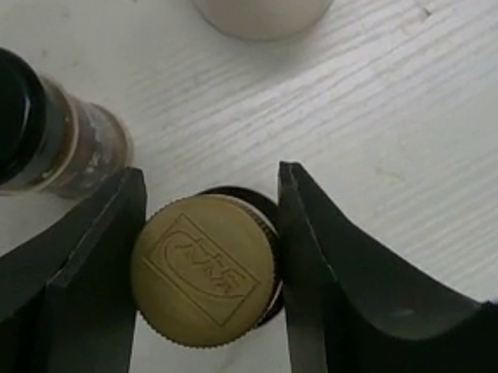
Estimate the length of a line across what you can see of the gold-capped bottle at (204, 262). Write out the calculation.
Real span: about 2.6 cm
Edges: (200, 192), (209, 347)
Span in pixels = sqrt((209 - 200)^2 + (347 - 192)^2) = 155 px
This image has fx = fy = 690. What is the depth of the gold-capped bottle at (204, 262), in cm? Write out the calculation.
Distance from the camera = focal length * real span / span in pixels = 690 * 2.6 / 155 = 11.6 cm
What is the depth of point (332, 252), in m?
0.093
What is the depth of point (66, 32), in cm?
29.8
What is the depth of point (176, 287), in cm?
11.5
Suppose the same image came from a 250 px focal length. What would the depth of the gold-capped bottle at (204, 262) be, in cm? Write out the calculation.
Distance from the camera = focal length * real span / span in pixels = 250 * 2.6 / 155 = 4.2 cm
